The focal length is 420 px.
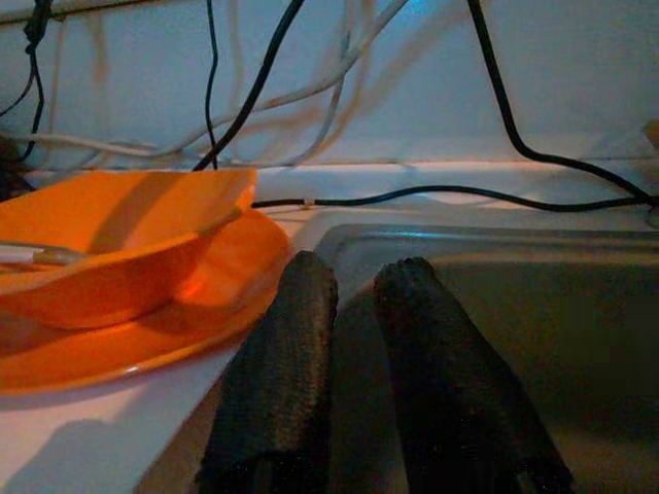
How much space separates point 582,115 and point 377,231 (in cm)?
17.7

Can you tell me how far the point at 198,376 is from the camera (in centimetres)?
19.1

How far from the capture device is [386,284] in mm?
96

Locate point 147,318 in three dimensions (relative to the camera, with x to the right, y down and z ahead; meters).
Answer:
(-0.103, 0.044, 0.231)

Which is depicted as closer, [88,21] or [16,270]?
[16,270]

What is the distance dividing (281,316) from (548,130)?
32.0cm

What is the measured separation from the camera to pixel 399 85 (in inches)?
13.34

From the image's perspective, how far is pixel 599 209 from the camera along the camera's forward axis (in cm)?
32.2

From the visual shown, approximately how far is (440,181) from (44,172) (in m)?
0.444

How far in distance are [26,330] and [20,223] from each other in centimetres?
8.5

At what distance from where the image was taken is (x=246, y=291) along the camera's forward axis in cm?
25.2

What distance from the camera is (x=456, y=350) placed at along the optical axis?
0.222 feet

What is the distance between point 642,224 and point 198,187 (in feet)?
1.070

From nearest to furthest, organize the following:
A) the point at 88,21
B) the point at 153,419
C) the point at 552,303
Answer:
the point at 153,419 → the point at 552,303 → the point at 88,21

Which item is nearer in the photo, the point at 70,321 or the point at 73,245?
the point at 70,321

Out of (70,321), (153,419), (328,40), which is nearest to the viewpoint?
(153,419)

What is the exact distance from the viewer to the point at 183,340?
20.4 cm

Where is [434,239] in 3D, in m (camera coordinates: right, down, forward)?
(0.078, -0.001, 0.308)

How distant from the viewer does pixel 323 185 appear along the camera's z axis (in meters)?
0.392

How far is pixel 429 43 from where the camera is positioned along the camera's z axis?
31.6 centimetres

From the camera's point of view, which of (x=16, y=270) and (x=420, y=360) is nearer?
(x=420, y=360)

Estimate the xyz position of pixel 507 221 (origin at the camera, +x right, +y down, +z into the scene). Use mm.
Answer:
(140, -15, 325)
